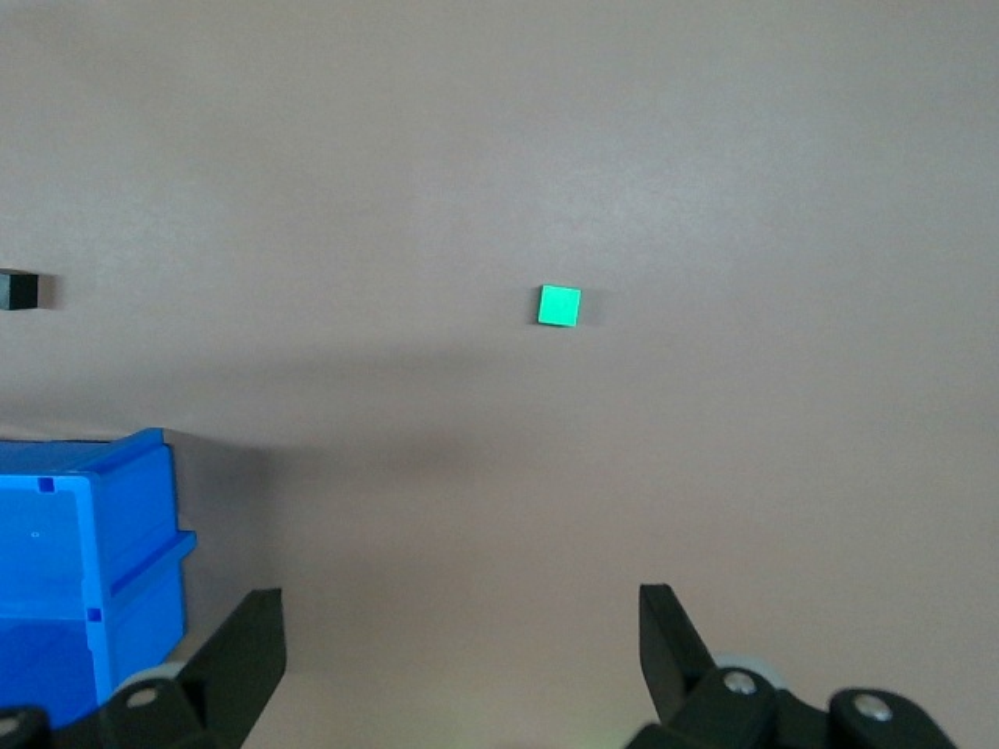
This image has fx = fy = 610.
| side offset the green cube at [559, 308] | Right by 6.7 centimetres. |
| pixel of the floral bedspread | Not in the image. |
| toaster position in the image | Not in frame. |
